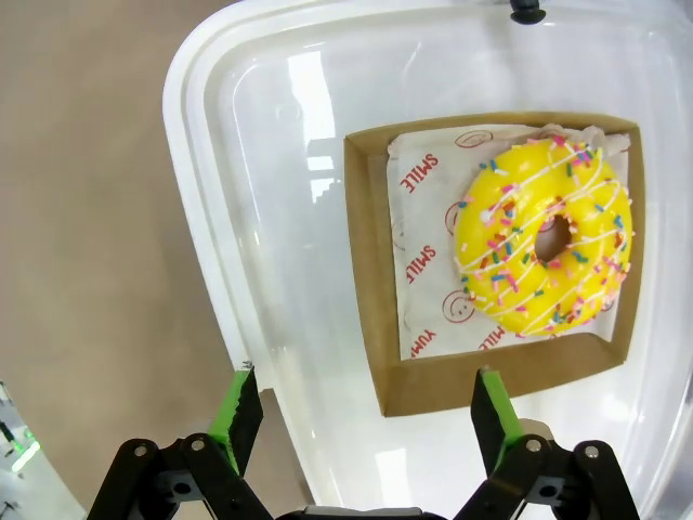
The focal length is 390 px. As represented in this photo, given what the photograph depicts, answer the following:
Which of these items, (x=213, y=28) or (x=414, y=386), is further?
(x=414, y=386)

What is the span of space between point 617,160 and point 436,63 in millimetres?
96

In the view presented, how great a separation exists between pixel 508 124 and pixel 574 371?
13.2 cm

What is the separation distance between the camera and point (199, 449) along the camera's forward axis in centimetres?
9.5

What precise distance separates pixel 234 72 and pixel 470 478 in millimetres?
278

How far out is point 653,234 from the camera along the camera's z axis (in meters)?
0.187

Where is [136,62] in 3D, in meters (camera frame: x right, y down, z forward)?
(-0.109, -0.107, 0.163)

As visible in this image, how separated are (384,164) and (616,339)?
161mm

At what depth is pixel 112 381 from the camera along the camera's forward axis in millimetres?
218

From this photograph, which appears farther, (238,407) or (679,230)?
(679,230)

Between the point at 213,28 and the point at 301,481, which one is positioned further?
the point at 301,481

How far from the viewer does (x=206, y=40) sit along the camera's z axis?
13.9cm

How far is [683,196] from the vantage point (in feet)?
0.582

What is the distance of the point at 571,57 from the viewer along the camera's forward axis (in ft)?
0.512

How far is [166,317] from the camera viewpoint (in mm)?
204

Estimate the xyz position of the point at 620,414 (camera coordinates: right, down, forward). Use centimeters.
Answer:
(20.1, 10.6, 22.6)

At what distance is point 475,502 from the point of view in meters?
0.071

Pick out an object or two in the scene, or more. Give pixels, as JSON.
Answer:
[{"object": "yellow donut", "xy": [544, 239]}]
